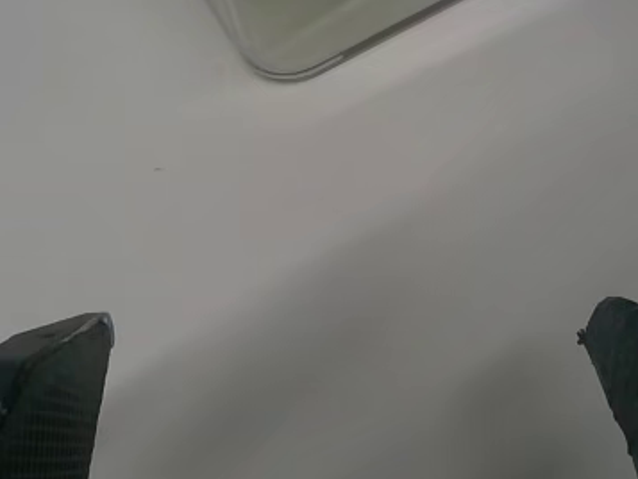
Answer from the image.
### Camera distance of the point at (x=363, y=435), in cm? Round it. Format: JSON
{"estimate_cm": 13}

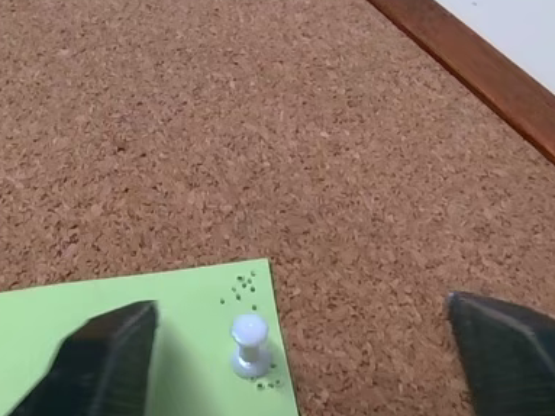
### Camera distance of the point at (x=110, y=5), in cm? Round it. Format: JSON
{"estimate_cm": 18}

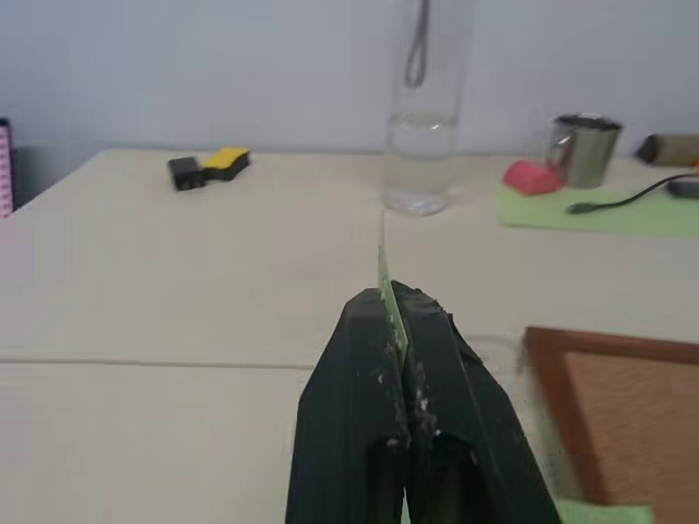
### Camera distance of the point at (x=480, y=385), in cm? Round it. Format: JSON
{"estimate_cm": 7}

